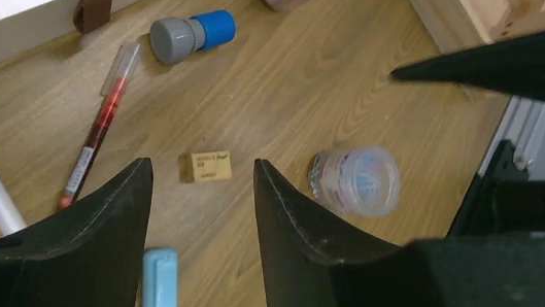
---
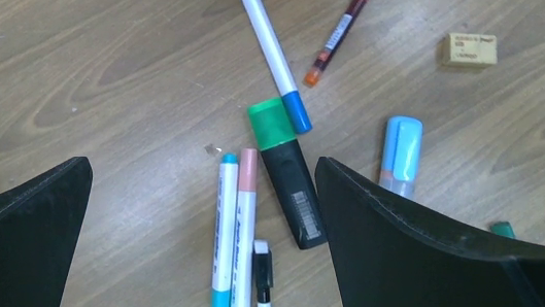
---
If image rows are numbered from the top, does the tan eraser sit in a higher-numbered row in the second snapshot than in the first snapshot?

No.

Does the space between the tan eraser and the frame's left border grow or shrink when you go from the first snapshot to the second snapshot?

Grow.

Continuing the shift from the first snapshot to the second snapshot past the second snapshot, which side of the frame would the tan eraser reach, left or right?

Right.

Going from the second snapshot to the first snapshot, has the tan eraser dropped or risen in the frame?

Dropped.

